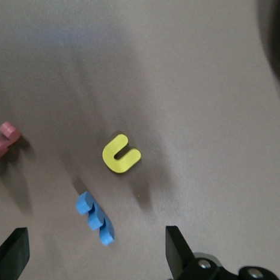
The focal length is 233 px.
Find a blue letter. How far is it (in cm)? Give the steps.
Location: (95, 219)
Edges: (79, 195), (113, 241)
Span in pixels = √((113 - 79)² + (241 - 195)²) = 57 px
Real span ≈ 3.9 cm
Depth = focal length · real span / span in pixels = 233 · 3.9 / 57 = 15.9 cm
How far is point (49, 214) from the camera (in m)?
0.179
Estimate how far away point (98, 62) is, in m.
0.167
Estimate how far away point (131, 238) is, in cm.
18.3
